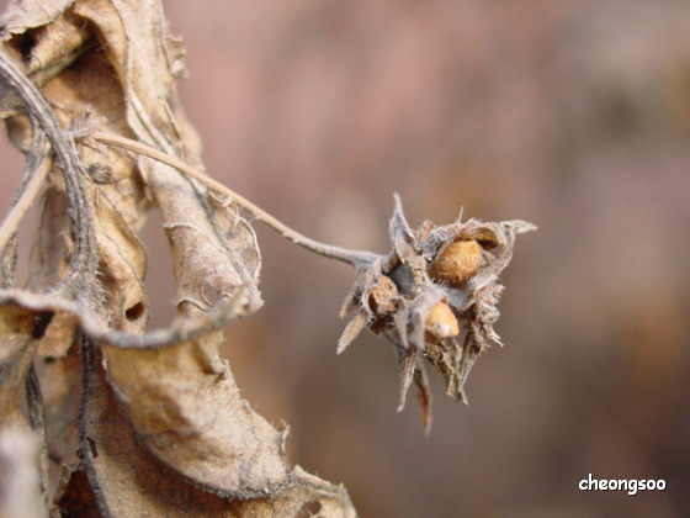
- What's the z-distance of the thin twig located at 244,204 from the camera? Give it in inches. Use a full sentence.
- By my estimate, the thin twig located at 244,204 is 2.1 in from the camera.
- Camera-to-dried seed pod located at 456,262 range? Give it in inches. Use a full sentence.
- The camera sees the dried seed pod located at 456,262 at a depth of 2.0 in.
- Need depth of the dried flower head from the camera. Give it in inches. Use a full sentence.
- From the viewpoint of this photo, the dried flower head is 1.9 in away.
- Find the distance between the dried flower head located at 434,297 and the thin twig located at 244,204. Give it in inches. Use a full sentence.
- distance from the dried flower head located at 434,297 to the thin twig located at 244,204 is roughly 0.6 in
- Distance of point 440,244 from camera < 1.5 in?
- No
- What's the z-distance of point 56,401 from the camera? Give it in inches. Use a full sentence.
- The distance between the lens and point 56,401 is 2.2 in.
